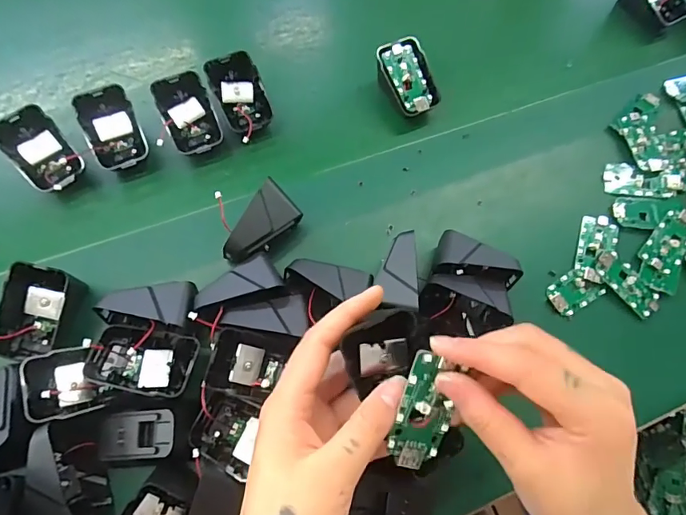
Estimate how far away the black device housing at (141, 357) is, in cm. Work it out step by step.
Opposite edges: (93, 347), (193, 367)
Physical size ≈ 7.2 cm
Size in pixels = √((193 − 93)² + (367 − 347)²) = 102 px
Focal length ≈ 450 px
Depth = focal length × physical size / size in pixels = 450 × 7.2 / 102 = 31.8 cm
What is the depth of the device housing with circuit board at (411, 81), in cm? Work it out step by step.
Opposite edges: (393, 41), (420, 115)
Physical size ≈ 7.4 cm
Size in pixels = √((420 − 393)² + (115 − 41)²) = 79 px
Depth = focal length × physical size / size in pixels = 450 × 7.4 / 79 = 42.2 cm
